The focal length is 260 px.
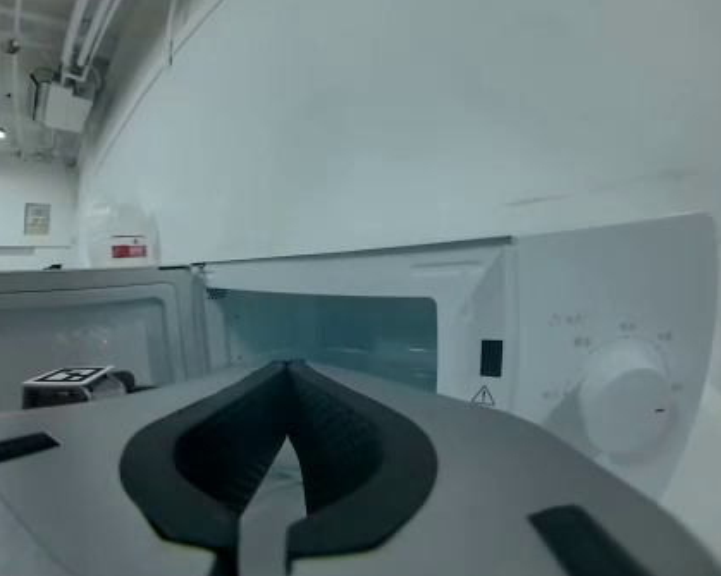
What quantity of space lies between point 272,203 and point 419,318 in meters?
0.45

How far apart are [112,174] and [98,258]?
4.240 ft

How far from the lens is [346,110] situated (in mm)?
480

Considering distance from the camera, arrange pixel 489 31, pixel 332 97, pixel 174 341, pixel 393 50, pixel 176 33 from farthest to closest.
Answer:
pixel 176 33 > pixel 332 97 > pixel 393 50 > pixel 489 31 > pixel 174 341

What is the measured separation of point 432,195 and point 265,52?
26.40 inches

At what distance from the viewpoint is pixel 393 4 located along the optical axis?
14.80 inches

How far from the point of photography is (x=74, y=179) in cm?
255.9

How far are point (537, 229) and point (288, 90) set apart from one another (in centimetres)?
64.4

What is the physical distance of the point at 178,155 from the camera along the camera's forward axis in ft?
2.67

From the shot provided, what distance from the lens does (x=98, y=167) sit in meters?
1.60

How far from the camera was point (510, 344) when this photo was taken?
137mm

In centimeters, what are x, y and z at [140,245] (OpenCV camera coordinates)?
(-96.1, -15.1, 87.9)

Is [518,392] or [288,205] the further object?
[288,205]

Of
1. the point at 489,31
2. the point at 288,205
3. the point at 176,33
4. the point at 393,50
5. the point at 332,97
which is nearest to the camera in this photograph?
the point at 489,31

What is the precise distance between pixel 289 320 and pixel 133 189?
150.3 cm

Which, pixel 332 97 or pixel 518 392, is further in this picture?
pixel 332 97

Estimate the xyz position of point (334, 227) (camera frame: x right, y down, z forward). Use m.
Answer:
(-0.053, -0.127, 0.546)

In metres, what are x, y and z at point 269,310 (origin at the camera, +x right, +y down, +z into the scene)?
(-0.149, 0.041, 0.420)

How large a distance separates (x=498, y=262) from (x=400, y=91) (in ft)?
1.51

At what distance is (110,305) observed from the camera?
21.5 cm

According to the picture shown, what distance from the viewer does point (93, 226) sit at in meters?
0.73

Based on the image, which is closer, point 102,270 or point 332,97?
point 102,270

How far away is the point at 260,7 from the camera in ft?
1.68
